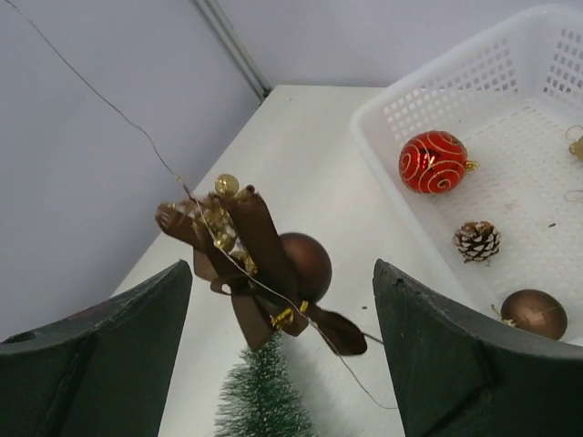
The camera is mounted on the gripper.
**Question:** If the brown bauble at (537, 313) is the target, which direction of camera turn would correct the aim, left or right?
**Answer:** right

**Question:** If someone blew on the pine cone at (476, 240) from the side facing the middle of the photo, which way would it drift in the image, left or right?
**Answer:** right

**Question:** Rotate this image 180 degrees: would the brown bauble at (537, 313) then appear lower than the pine cone at (476, 240)?
**Answer:** no

**Question:** Which way would a fan aimed from the brown bauble at (537, 313) at the red bauble at (434, 164) push the air, right or left as seen by the camera?
**Answer:** left

**Question:** Would nudging the camera leftward bring the pine cone at (476, 240) closer to the middle of the view?
**Answer:** no

